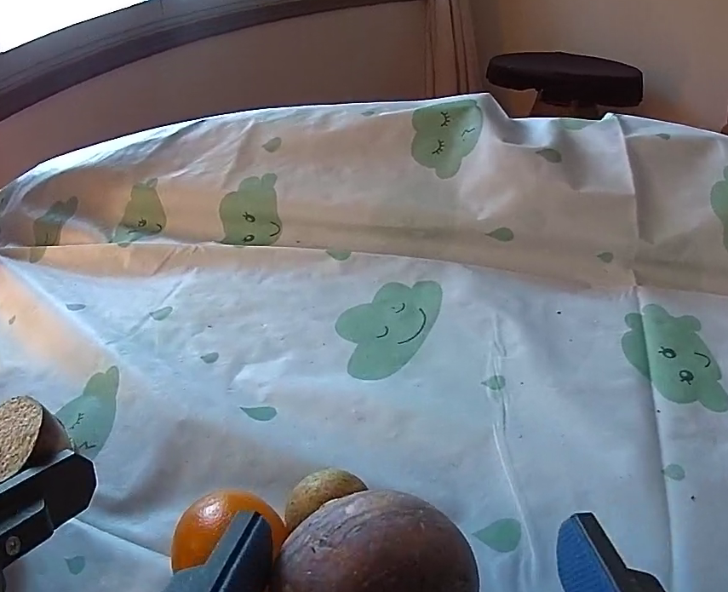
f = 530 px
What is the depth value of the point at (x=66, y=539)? 15.3 cm or so.
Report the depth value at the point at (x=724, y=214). It's roughly 22.5 cm from the lens.
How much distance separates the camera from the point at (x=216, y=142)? That's 34.3 cm.
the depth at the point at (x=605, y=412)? It's about 16.9 cm away.
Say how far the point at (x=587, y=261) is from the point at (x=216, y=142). Estimated: 25.0 cm.
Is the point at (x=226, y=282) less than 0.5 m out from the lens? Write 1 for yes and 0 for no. 1
